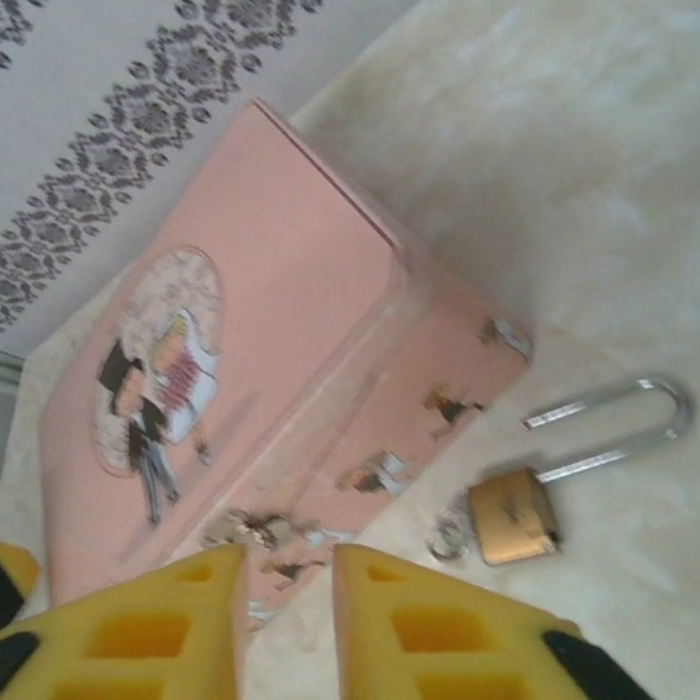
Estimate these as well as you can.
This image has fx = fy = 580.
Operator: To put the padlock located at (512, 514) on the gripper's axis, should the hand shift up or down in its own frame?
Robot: down
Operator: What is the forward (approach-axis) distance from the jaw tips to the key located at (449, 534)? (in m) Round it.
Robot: 0.11 metres
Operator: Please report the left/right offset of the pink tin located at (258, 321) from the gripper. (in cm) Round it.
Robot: left 1 centimetre
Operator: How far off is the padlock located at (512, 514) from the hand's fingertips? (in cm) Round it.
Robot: 13 centimetres
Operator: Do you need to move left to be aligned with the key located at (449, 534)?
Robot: no
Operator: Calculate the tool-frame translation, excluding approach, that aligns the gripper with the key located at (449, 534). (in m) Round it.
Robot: right 0.07 metres, down 0.09 metres
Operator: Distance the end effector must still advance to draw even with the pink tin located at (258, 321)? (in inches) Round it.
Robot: 5 inches
